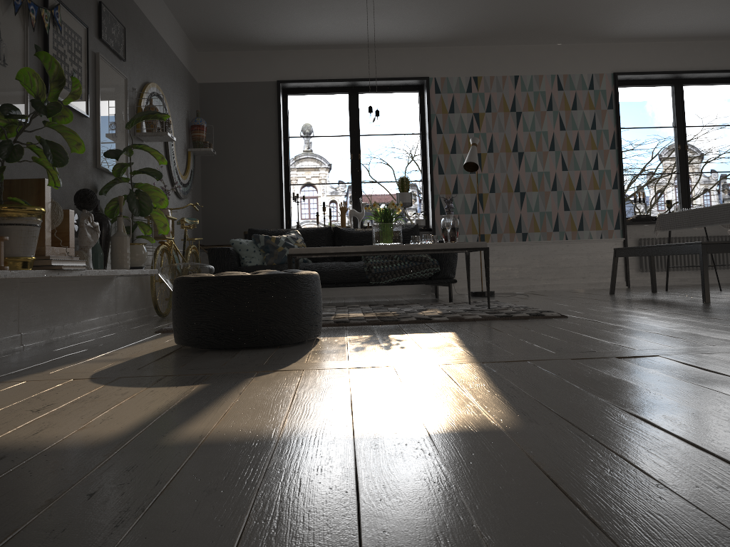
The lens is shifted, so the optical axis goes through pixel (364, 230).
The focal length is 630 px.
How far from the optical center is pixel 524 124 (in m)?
7.65

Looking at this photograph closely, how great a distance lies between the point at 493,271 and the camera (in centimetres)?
752

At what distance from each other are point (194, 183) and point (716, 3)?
597 cm

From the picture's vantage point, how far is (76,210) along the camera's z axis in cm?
395

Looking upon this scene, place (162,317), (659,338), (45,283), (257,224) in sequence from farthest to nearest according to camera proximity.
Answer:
(257,224), (162,317), (45,283), (659,338)

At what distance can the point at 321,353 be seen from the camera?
8.61ft

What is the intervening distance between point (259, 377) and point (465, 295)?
208 inches

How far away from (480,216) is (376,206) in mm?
3037

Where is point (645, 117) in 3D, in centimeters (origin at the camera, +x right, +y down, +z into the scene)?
(1760, -707, 3957)

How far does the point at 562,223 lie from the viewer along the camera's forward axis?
7594 mm

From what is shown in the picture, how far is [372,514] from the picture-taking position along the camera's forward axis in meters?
0.89

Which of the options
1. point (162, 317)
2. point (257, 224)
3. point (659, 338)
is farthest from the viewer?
point (257, 224)

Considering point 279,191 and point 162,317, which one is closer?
point 162,317

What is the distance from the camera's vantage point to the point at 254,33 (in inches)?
277

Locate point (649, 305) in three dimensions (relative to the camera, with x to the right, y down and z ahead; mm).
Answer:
(2067, 550, 4588)

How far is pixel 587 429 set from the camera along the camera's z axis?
1.30m

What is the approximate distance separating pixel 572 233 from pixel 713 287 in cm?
160

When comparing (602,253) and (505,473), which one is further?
(602,253)

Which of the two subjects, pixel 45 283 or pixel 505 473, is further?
pixel 45 283

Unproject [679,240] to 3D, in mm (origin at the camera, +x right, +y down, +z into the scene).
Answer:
(3907, 124, 7829)

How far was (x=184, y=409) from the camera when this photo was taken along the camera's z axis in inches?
64.3

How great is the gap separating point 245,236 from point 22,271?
4436 millimetres

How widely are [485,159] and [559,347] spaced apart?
529 cm
